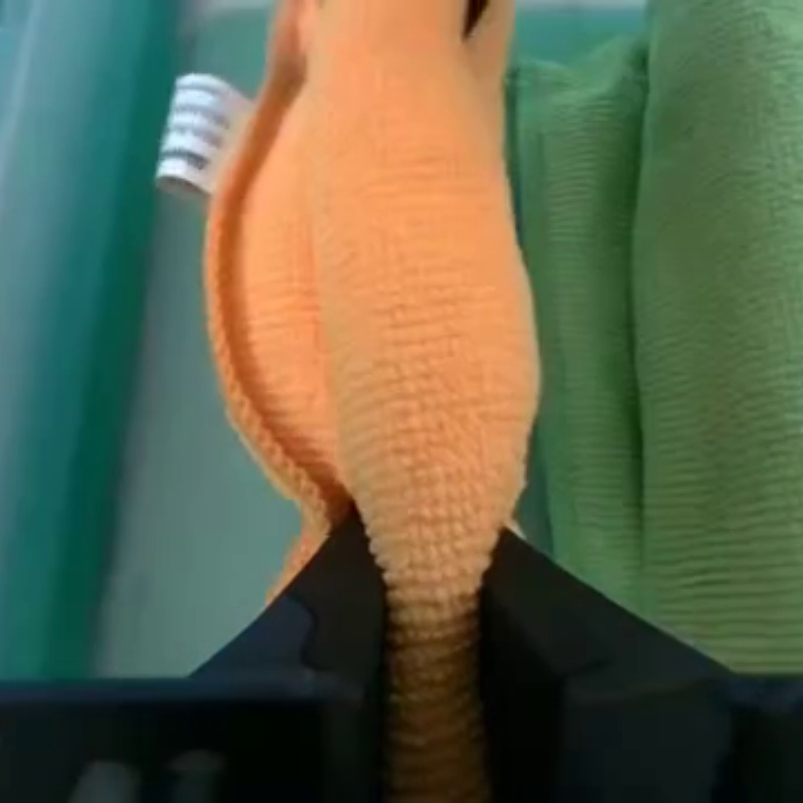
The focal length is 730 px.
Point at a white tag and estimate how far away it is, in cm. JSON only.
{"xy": [210, 108], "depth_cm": 13.6}
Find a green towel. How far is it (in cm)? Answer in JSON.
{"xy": [775, 511], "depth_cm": 11.5}
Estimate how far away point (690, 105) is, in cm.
14.3
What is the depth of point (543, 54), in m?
0.19
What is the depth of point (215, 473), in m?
0.17
